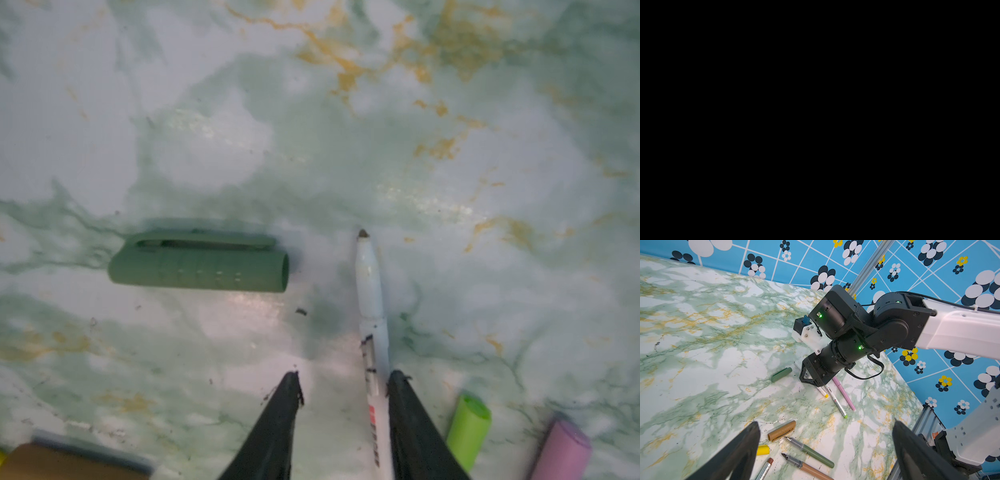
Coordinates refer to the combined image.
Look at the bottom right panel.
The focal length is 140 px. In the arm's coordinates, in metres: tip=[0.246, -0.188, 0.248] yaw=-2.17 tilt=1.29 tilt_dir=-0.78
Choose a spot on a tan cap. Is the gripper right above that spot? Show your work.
Tan cap: pixel (782, 430)
Going straight down, the gripper lands at: (751, 470)
Gap right in the image ≈ 0.035 m
Gap up in the image ≈ 0.058 m
Image right, in the arm's axes = (cos(yaw), sin(yaw)) = (cos(-2.17), sin(-2.17)) = (-0.564, -0.826)
Image up, in the arm's axes = (-sin(yaw), cos(yaw)) = (0.826, -0.564)
Move = gap right × image right + gap up × image up = 0.035 × (-0.564, -0.826) + 0.058 × (0.826, -0.564) = (0.028, -0.062) m
Target = tip + move = (0.246, -0.188) + (0.028, -0.062) = (0.274, -0.250) m
Length of the move = √(0.028² + (-0.062)²) = 0.068 m
Lined up (within 0.02 m)? 0.068 ≥ 0.02, so no
